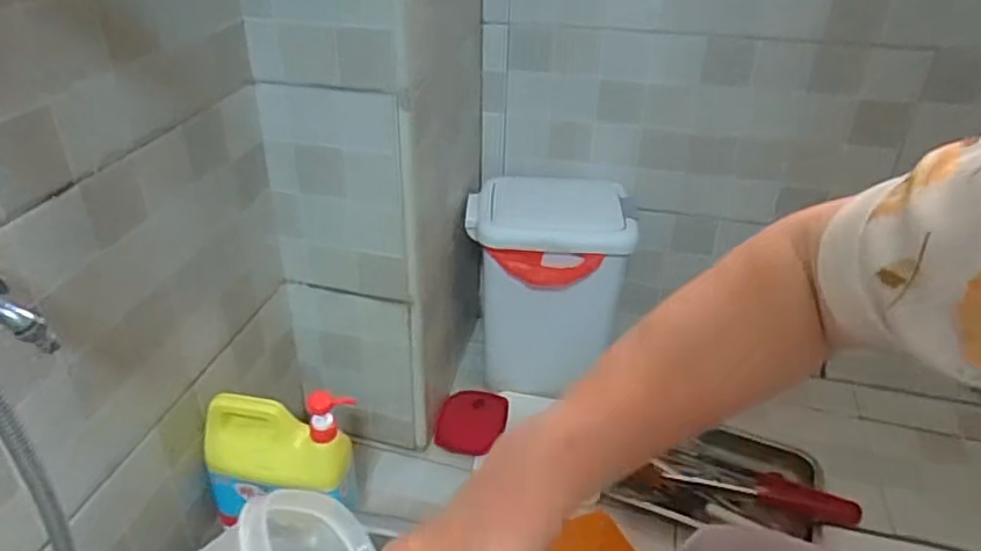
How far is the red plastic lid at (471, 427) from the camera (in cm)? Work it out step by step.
Endpoints: (435, 423), (507, 423)
Actual span ≈ 11.9 cm
Apparent span = 507 - 435 = 72 px
Focal length ≈ 680 px
Depth = focal length * actual span / apparent span = 680 * 11.9 / 72 = 112.4 cm
